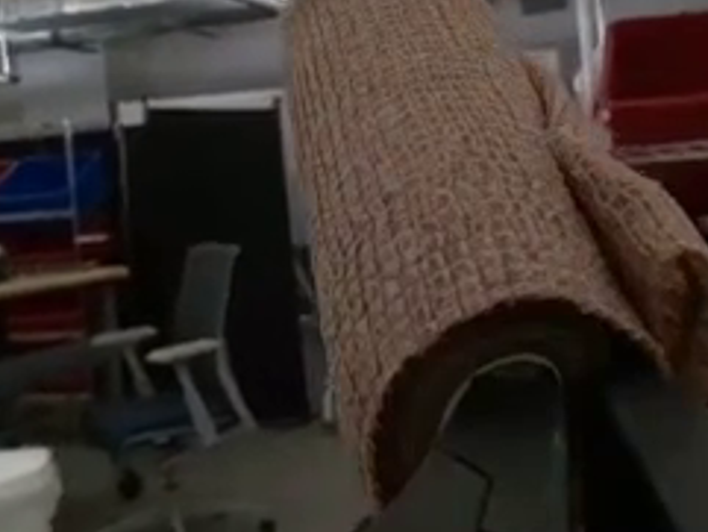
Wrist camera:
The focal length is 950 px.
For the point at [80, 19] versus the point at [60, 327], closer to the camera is the point at [60, 327].
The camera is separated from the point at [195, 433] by 3.5 m.
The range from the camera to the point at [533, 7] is 5.2 m.
